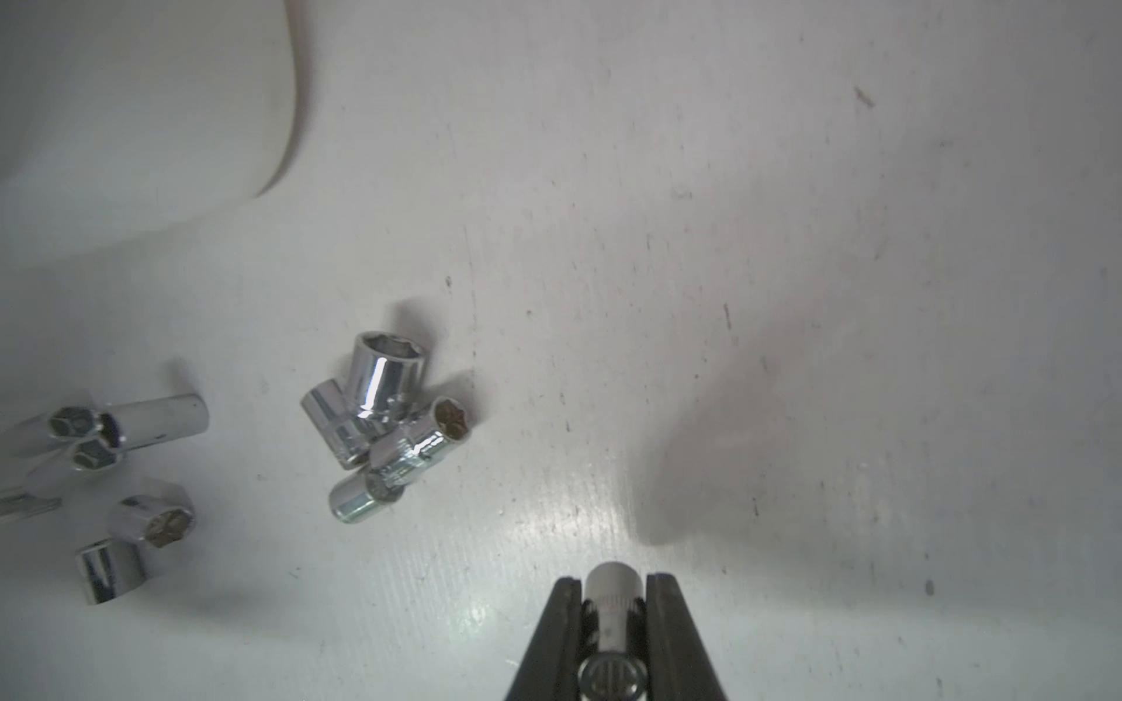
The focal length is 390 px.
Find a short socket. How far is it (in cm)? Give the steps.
Pixel: (387, 358)
Edges: (349, 369), (418, 386)
Apparent size = sqrt((418 - 349)^2 + (386 - 369)^2) = 71 px
Actual size: about 2.0 cm
Depth = focal length * actual size / apparent size = 390 * 2.0 / 71 = 11.0 cm
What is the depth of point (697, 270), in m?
0.098
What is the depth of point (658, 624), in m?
0.074
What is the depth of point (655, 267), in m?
0.100
